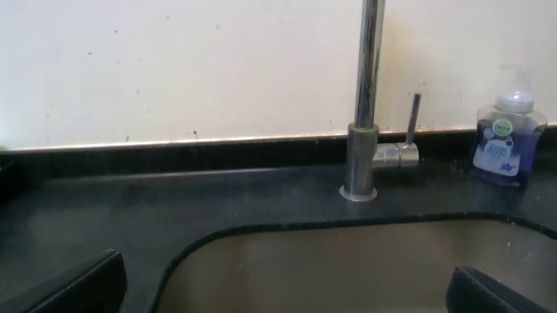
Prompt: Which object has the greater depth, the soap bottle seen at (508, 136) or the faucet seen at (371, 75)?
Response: The soap bottle, it's more distant.

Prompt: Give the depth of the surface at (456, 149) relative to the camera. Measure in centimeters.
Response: 56.0 cm.

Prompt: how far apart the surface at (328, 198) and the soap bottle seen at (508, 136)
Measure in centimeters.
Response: Straight line: 28.3 cm.

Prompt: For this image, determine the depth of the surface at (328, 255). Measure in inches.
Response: 16.0 in.

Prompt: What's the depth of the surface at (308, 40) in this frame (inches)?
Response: 19.2 in or so.

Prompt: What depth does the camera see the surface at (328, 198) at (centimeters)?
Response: The depth is 45.5 cm.

